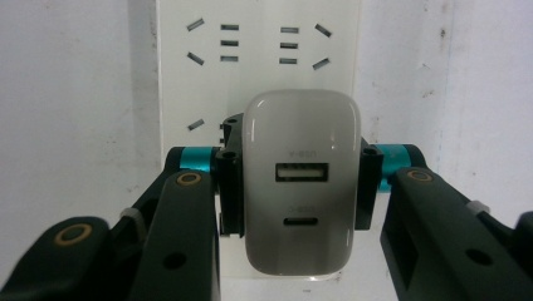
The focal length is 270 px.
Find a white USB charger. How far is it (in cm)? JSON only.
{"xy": [302, 126], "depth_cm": 8.1}
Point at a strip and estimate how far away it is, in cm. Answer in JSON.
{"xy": [258, 43], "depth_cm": 11.5}
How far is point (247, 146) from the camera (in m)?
0.083
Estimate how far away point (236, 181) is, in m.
0.086
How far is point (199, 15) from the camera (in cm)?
11.2
